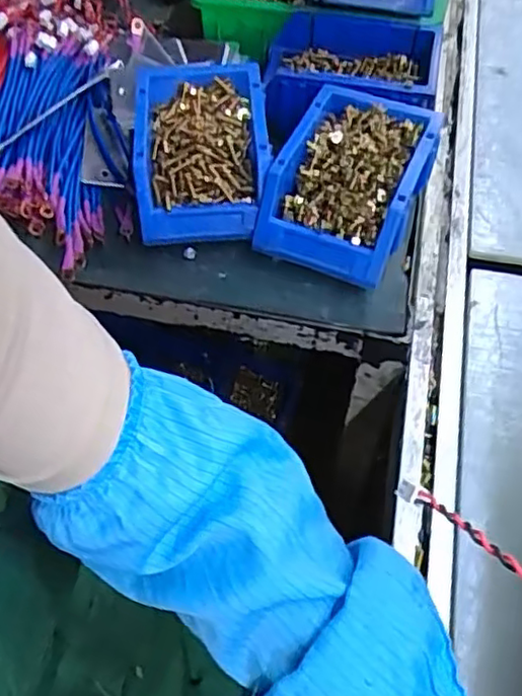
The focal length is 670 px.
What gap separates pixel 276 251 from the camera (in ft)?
1.727

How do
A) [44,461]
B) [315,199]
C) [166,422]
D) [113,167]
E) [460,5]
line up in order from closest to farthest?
[44,461]
[166,422]
[315,199]
[113,167]
[460,5]

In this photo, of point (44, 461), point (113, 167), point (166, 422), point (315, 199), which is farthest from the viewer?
point (113, 167)

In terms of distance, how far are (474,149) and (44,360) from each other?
0.515 metres

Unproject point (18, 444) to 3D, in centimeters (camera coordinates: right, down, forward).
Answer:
(-9.7, 3.8, 26.7)

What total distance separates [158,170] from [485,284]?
28.5 centimetres

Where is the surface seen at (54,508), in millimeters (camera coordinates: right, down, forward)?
(-95, 73, 307)

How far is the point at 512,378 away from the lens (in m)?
0.516

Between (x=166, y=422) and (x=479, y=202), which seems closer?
(x=166, y=422)

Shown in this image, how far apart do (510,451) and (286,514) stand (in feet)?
0.738

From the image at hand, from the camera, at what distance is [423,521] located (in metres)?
0.470

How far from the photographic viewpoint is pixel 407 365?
51.9 cm

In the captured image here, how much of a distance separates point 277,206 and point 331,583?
30.6 centimetres

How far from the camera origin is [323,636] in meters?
0.307

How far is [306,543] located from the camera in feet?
1.073

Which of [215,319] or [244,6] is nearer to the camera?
[215,319]

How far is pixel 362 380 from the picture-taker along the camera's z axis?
561 mm

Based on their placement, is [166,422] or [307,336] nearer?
[166,422]

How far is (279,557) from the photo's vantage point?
0.310 metres

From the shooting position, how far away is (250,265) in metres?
0.540

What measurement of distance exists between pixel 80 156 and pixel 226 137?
0.147m

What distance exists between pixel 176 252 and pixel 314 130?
0.496 feet

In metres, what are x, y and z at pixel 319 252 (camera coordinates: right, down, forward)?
(0.045, -0.074, 0.516)
